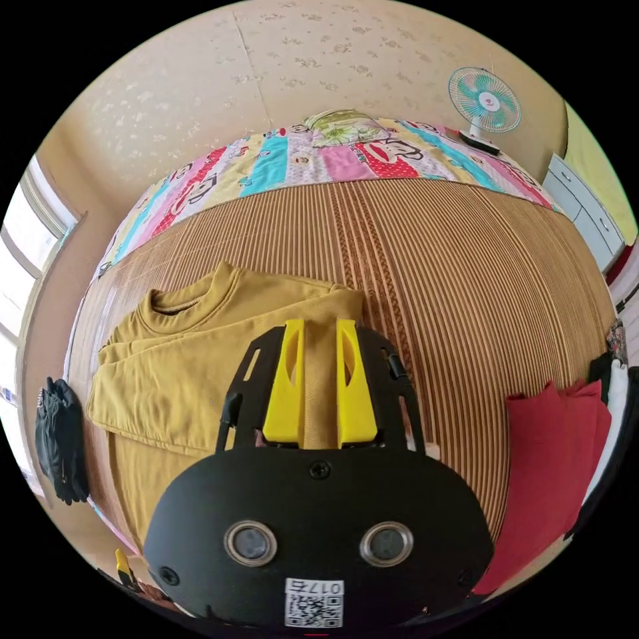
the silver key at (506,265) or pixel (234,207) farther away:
Not visible
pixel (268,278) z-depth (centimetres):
24.9
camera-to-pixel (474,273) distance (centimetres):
22.3
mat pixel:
(426,266)
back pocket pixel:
No back pocket in this image
